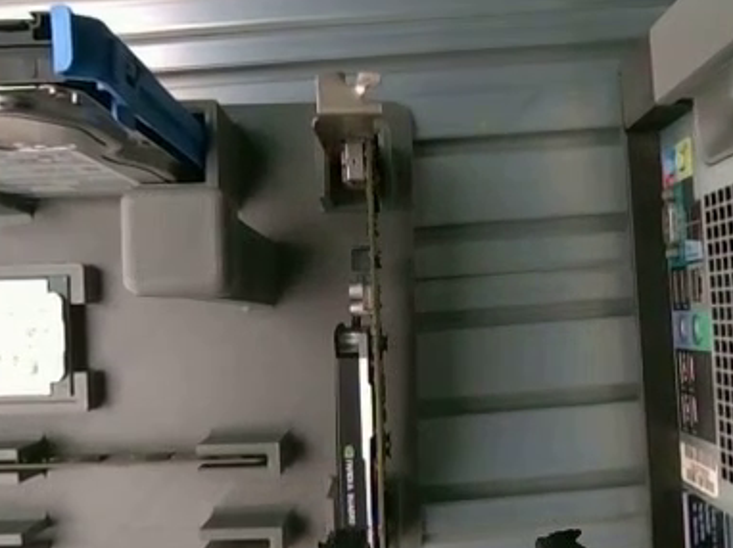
Prompt: Need to know if the spot at (106, 52) is further from the camera than the spot at (622, 121). Yes or no?
Response: no

Prompt: Figure out whether the spot at (118, 506) or the spot at (707, 79) is nearer the camera. Reply in plain English.
Response: Should be the spot at (707, 79).

Prompt: I'd like the distance from the camera to the spot at (440, 106). Use cm. Reply in plain English.
Response: Close to 35.0 cm.

Prompt: Along the viewing direction, how far away is the spot at (603, 198) (cm)? Reply in plain English.
Response: Estimated at 34.4 cm.

